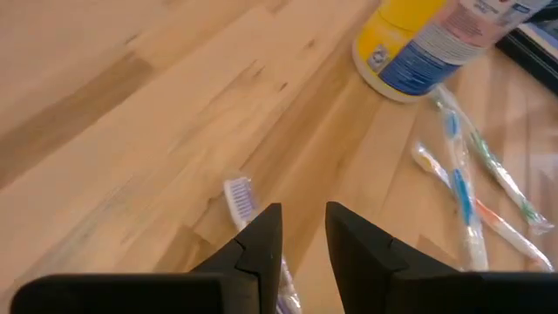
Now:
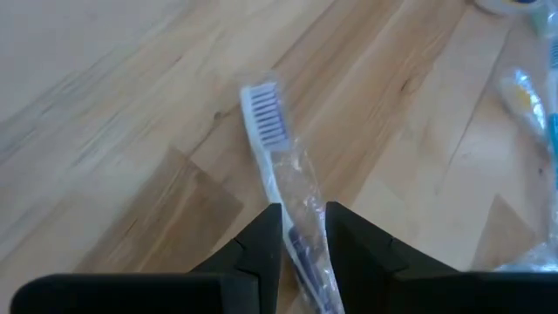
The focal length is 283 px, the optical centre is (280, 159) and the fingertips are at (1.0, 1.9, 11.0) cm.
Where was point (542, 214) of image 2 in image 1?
[460, 244]
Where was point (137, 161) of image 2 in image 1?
[160, 236]
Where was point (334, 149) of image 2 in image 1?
[290, 215]
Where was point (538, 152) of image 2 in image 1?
[451, 197]
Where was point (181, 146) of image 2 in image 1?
[188, 223]
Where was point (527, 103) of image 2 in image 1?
[430, 165]
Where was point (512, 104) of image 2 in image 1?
[421, 166]
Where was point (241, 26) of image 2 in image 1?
[221, 142]
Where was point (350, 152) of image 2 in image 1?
[301, 216]
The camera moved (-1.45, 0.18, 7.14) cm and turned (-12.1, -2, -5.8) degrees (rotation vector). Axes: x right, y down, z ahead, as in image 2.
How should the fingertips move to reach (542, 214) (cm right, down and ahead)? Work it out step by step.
Same point in image 1: (460, 244)
Lens distortion: small
Corrected for the turn = (460, 244) rotated by (12.1, 2, 5.8) degrees = (459, 201)
Shift in x = 459 − 542 = -83 px
Pixels from centre = 459 − 280 = 179 px
Depth = (focal length × move right − pixels from centre × move ahead) ÷ shift = (283 × (-1.45) − 179 × 7.14) ÷ (-83) = (-410.35 − 1278.06) ÷ (-83) = -1688.41 ÷ (-83) = 20.3 cm
Right of the camera ≈ 19.0 cm
Down from the camera ≈ 4.0 cm
Offset = (right, down, depth) − fingertips = (19.0, 4.0, 20.3) − (1.0, 1.9, 11.0) = (18.0, 2.1, 9.3) cm
Between the fingers? no
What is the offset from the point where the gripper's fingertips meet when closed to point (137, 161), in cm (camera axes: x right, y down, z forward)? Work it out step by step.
Same point in image 1: (160, 236)
Lens distortion: small
Corrected for the turn = (160, 236) rotated by (12.1, 2, 5.8) degrees = (171, 163)
Shift in x = 171 − 137 = 34 px
Pixels from centre = 171 − 280 = -109 px
Depth = (focal length × move right − pixels from centre × move ahead) ÷ shift = (283 × (-1.45) − (-109) × 7.14) ÷ 34 = (-410.35 − (-778.26)) ÷ 34 = 367.91 ÷ 34 = 10.8 cm
Right of the camera = (x − centre x) × depth ÷ focal length = (137 − 280) × 10.8 ÷ 283 = -5.5 cm
Down from the camera = (y − centre y) × depth ÷ focal length = (161 − 159) × 10.8 ÷ 283 = 0.1 cm
Offset = (right, down, depth) − fingertips = (-5.5, 0.1, 10.8) − (1.0, 1.9, 11.0) = (-6.5, -1.8, -0.2) cm
Between the fingers? no
